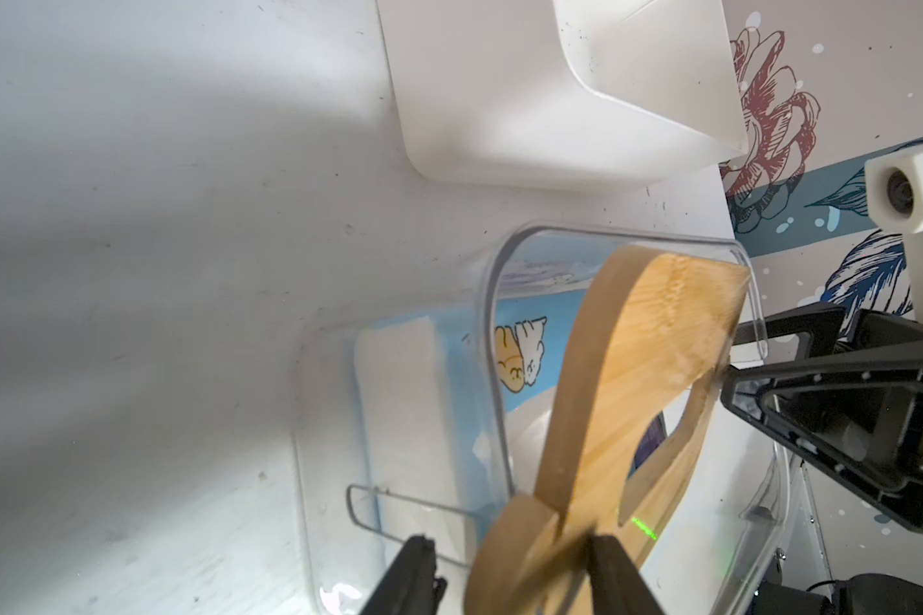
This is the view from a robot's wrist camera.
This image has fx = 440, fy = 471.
The tilted wooden lid at (636, 358) sits 4.8 centimetres from the gripper's fingertips.
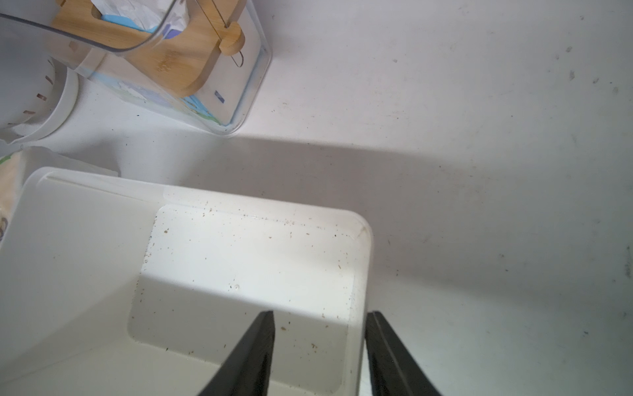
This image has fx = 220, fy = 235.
The tissue box at (178, 63) sits 19.7 centimetres from the gripper's fingertips.
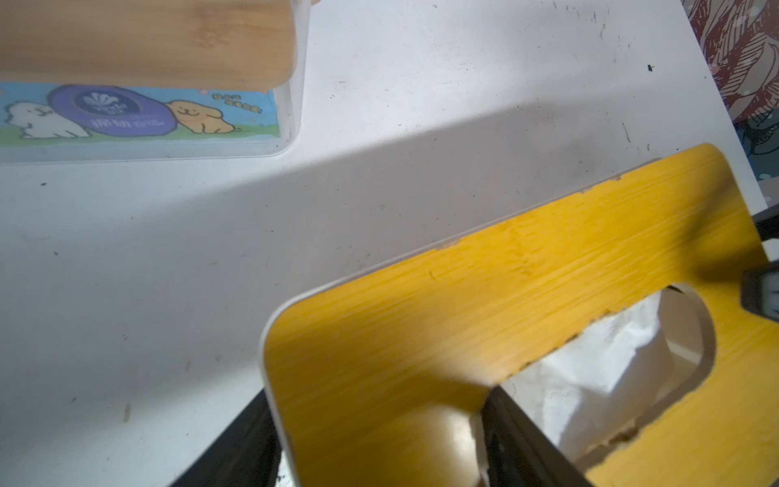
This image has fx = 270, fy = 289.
The yellow lid at (485, 294) sits 4.7 centimetres from the gripper's fingertips.
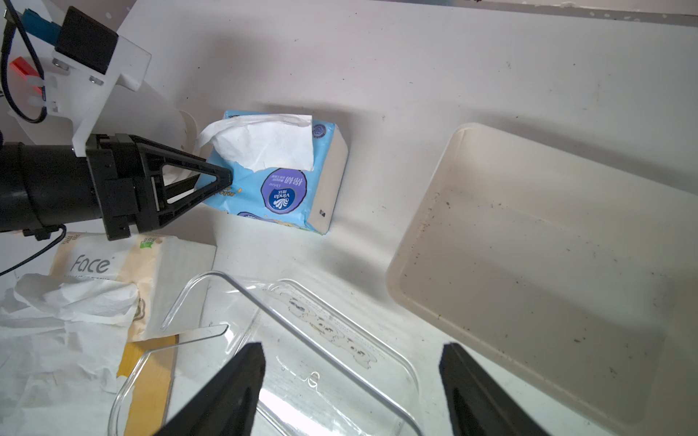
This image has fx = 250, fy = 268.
The white tissue sheet at (265, 144) sits 19.4 centimetres from the gripper's fingertips.
